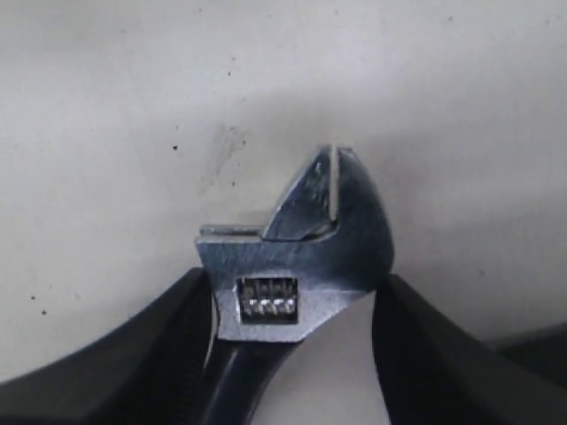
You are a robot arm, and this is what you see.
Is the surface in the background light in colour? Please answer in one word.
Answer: Yes
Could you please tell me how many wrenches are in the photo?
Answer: There is one wrench in the photo.
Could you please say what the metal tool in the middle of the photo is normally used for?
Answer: It is normally used for gripping and turning nuts and bolts of different sizes.
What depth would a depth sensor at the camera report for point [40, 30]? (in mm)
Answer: 136
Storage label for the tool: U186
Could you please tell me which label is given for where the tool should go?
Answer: Label U186
